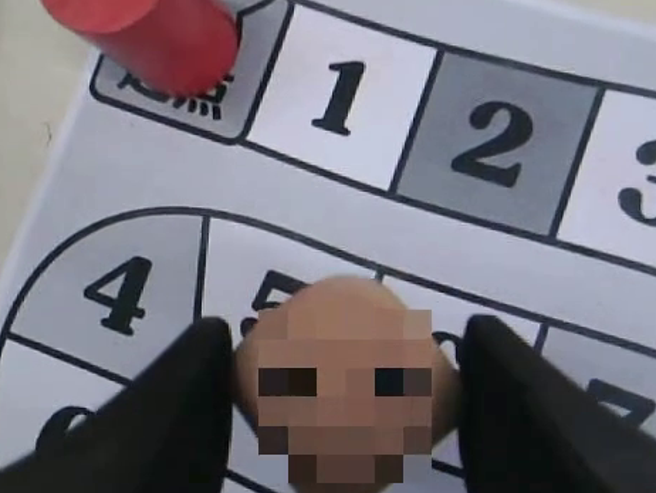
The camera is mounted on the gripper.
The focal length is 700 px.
> Point to the numbered paper board. Answer "none" if you can't see it.
x=341, y=100
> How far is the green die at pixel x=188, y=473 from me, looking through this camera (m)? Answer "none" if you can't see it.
none
